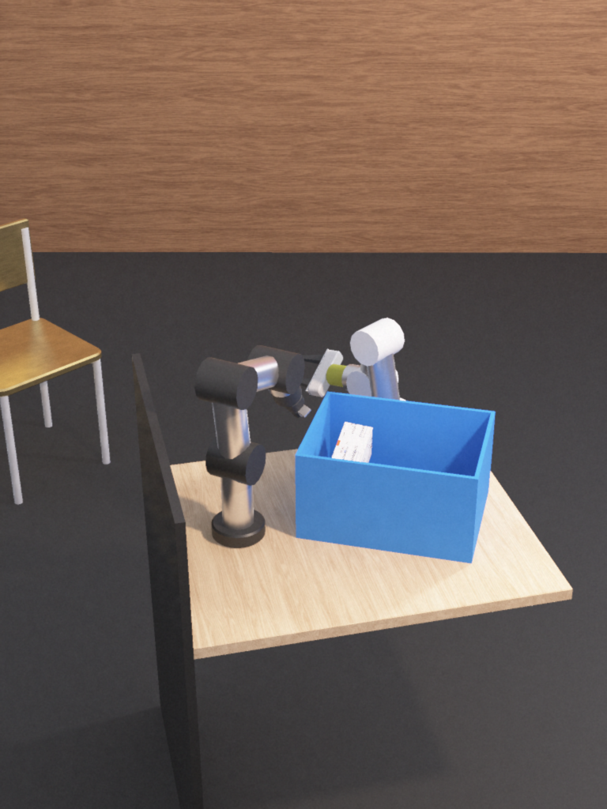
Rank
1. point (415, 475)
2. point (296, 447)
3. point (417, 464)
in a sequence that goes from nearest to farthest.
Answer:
point (415, 475)
point (417, 464)
point (296, 447)

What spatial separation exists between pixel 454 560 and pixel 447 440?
1.069 ft

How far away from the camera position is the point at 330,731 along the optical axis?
336.2cm

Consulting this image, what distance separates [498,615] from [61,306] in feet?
9.453

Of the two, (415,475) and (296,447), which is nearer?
(415,475)

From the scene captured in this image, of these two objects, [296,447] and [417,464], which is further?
[296,447]

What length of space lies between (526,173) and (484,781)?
12.114ft

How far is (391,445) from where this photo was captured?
9.713 ft

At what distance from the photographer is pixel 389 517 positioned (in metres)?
2.706

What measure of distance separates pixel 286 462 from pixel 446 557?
54.5 centimetres

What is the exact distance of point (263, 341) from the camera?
17.922 feet

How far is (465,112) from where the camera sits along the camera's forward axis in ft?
19.692

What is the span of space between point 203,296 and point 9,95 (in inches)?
54.12

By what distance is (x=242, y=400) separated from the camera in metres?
2.567

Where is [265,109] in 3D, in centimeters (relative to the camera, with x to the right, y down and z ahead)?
(-18.7, -144.0, 601.1)

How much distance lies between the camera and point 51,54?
19.353ft

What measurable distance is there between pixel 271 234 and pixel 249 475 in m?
3.790

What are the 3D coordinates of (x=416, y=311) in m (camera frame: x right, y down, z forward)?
(0.527, -0.432, 5.729)

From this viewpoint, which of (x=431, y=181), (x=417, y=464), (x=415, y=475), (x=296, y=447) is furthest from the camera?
(x=431, y=181)

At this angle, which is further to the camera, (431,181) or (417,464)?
(431,181)

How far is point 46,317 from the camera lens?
5.698 m

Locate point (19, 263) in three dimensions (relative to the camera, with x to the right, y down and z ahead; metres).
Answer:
(-1.028, -0.511, 4.461)

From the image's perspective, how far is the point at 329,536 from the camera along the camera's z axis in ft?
9.091
